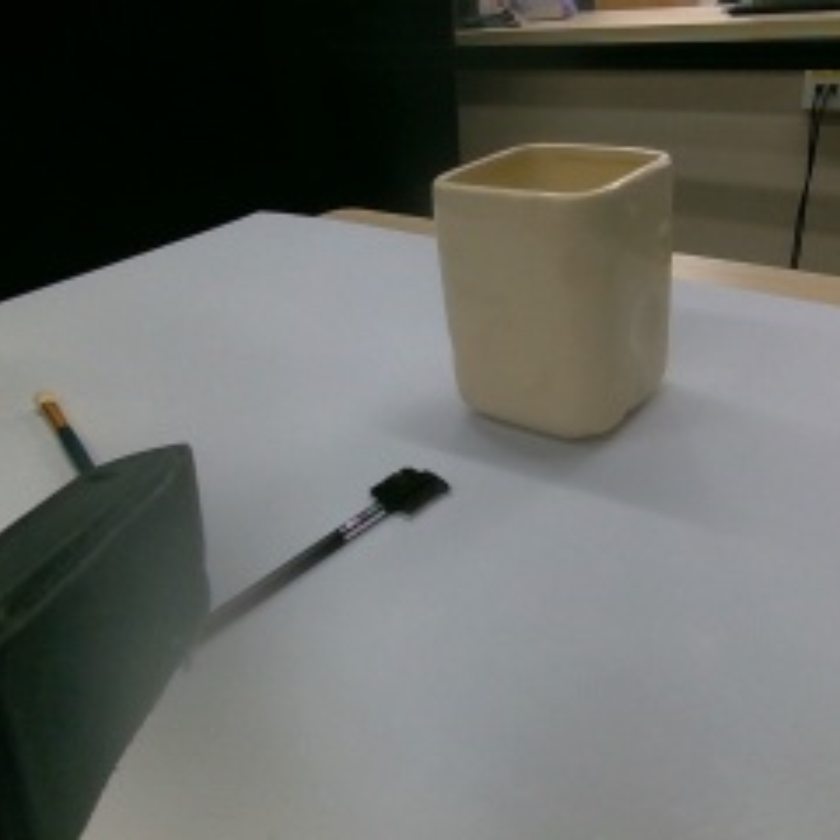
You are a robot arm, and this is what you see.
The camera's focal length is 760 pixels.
> I'd like to know the width of the cream square cup. Report lengths in centimeters.
Around 9.7 cm across.
> Depth estimate for the cream square cup, please. Report lengths in centimeters.
About 27.7 cm.
